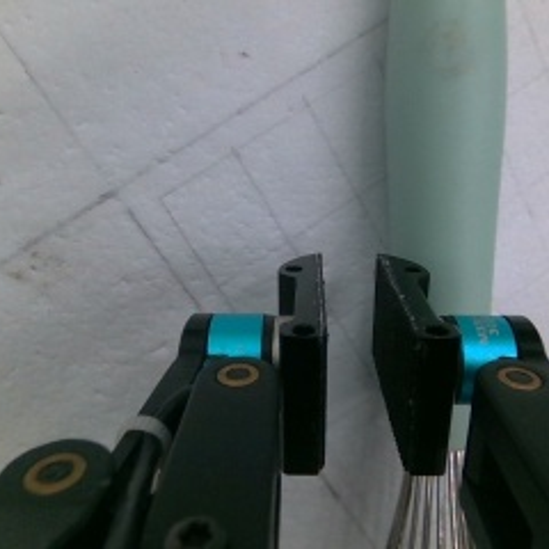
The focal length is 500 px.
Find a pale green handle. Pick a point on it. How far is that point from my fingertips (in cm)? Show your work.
Where the fingertips would meet: at (344, 307), depth: about 11.4 cm
Pale green handle: at (449, 33), depth: about 9.1 cm
Ahead = object depth - fingertip depth = 9.1 - 11.4 = -2.3 cm
Right of the fingertips: about 1.7 cm
Down from the fingertips: about -5.2 cm
Straight-line distance = sqrt(ahead^2 + right^2 + down^2) = sqrt((-2.3)^2 + 1.7^2 + (-5.2)^2) = 5.9 cm
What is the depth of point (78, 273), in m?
0.106
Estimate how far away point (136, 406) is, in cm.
11.5
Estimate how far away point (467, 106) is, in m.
0.086
